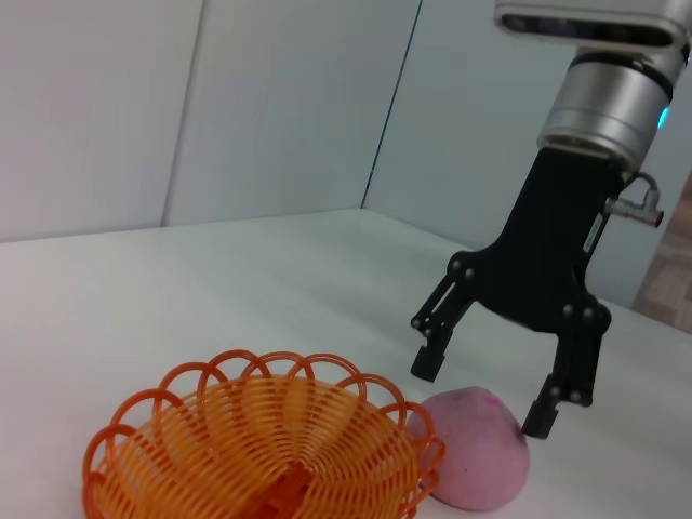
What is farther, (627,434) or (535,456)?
(627,434)

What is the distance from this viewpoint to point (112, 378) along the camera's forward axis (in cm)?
34.8

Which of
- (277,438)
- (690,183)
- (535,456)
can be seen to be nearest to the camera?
(277,438)

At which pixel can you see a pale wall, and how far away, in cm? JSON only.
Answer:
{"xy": [270, 109], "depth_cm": 65.6}

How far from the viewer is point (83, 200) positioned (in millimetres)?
520

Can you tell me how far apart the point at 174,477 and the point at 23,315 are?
179 millimetres

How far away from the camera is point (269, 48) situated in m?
0.621

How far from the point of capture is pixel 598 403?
1.582 ft

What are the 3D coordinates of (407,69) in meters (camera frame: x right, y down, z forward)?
(0.086, -0.243, 0.831)

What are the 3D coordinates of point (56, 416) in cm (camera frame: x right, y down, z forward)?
(-13.0, 7.1, 30.6)

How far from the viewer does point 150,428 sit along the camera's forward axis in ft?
0.870

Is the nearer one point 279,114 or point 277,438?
point 277,438

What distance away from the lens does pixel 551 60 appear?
29.76 inches

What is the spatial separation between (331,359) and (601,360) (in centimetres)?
32.6

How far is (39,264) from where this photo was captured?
459 mm

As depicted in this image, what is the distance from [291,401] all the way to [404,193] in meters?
0.569

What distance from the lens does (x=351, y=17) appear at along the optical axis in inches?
27.84

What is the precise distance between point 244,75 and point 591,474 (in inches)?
17.24
